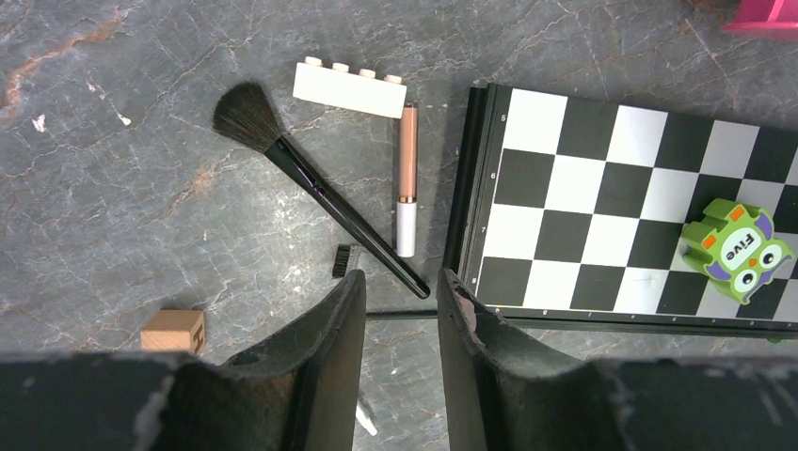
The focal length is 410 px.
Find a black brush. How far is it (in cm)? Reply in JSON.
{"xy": [245, 119], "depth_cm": 24.5}
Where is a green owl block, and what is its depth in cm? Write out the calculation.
Pixel: (735, 253)
Edges: (708, 274), (768, 214)
Span in the image = sqrt((768 - 708)^2 + (274 - 214)^2) = 85 px
Physical span ≈ 5.5 cm
Distance = focal length * physical span / span in the image = 410 * 5.5 / 85 = 26.5 cm
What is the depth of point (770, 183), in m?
0.28
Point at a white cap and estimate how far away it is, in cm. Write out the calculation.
Pixel: (406, 209)
Edges: (406, 203), (406, 256)
Span in the image = 256 - 203 = 53 px
Physical span ≈ 3.8 cm
Distance = focal length * physical span / span in the image = 410 * 3.8 / 53 = 29.4 cm
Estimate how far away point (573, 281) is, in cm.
28.3
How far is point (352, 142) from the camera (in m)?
0.27
